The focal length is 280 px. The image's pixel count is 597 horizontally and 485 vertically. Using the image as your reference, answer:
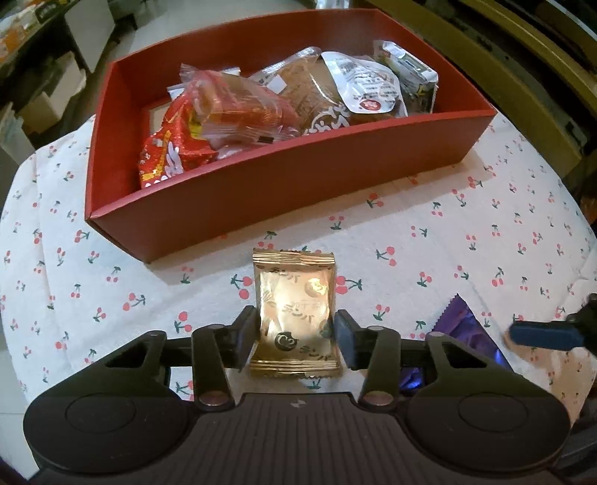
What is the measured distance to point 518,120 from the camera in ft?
0.862

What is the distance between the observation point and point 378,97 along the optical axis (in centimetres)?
16.8

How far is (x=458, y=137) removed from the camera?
0.174m

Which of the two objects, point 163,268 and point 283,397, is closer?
point 283,397

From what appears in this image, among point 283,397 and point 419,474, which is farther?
point 283,397

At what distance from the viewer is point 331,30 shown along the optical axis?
8.86 inches

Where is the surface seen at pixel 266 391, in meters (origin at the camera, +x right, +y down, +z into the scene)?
(-0.019, 0.081, 0.148)

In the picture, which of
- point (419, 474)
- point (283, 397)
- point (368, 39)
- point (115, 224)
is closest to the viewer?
point (419, 474)

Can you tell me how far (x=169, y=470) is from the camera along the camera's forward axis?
0.036 m

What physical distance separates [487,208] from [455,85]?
112 millimetres

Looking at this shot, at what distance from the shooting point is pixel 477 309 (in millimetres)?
172

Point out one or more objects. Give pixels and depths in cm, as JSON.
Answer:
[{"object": "cherry-print tablecloth", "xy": [447, 239], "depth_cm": 19.1}, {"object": "red box", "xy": [283, 172], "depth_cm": 14.6}, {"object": "gold snack packet", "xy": [294, 310], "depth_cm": 15.5}]

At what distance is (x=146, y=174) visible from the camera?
0.584ft

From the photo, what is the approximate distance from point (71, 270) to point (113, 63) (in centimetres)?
18.7

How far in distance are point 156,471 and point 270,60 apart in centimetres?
31.7

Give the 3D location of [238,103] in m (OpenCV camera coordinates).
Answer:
(-0.035, -0.088, 0.144)

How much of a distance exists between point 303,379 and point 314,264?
69mm

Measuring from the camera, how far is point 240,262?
0.179 metres
